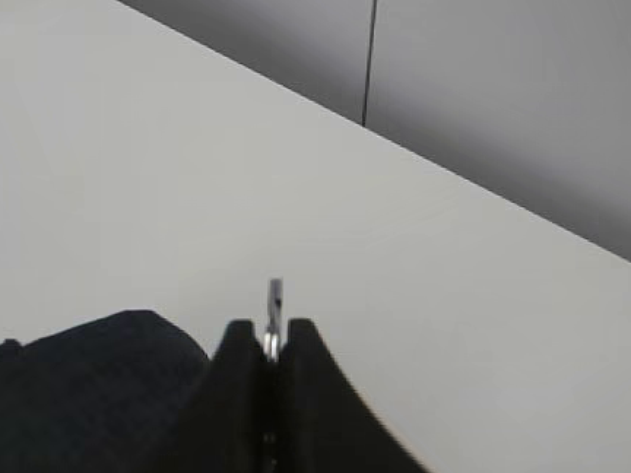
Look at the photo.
Operator: For the surface at 310,152 and the surface at 82,298, which is farther from the camera?
(A) the surface at 310,152
(B) the surface at 82,298
Robot: (A)
Operator: Estimate the real-world distance between the surface at 310,152 and the surface at 567,339.
(A) 428 millimetres
(B) 208 millimetres
(C) 102 millimetres
Robot: (B)
Operator: What depth does the camera see the surface at 398,377 at?
(A) 186 millimetres
(B) 804 millimetres
(C) 387 millimetres
(D) 1671 millimetres
Robot: (C)
Operator: So how far away from us is the surface at 178,194 in this picture?
(A) 471 millimetres
(B) 2234 millimetres
(C) 1025 millimetres
(D) 4867 millimetres
Robot: (A)
Operator: How much distance lies between the surface at 276,164 and the surface at 398,377, point to point?
(A) 39 millimetres
(B) 84 millimetres
(C) 181 millimetres
Robot: (C)
